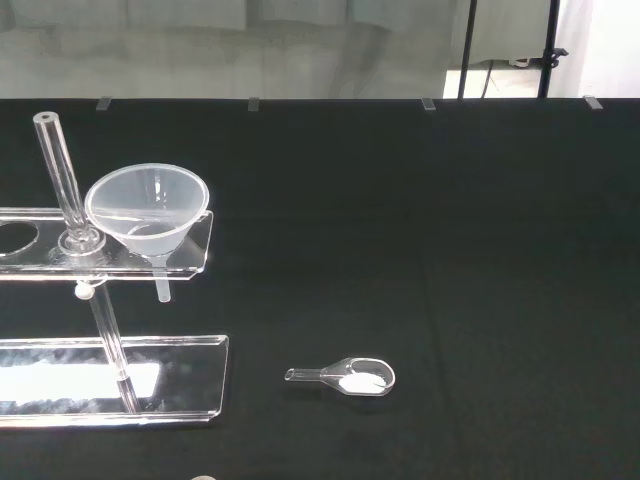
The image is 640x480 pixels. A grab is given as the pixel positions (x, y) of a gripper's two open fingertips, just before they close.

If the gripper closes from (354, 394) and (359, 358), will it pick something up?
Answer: Yes

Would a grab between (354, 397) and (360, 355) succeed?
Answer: Yes

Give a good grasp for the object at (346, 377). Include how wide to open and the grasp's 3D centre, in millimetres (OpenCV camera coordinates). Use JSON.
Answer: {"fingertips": [[355, 399], [360, 354]], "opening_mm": 54, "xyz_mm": [35, 133, 600]}

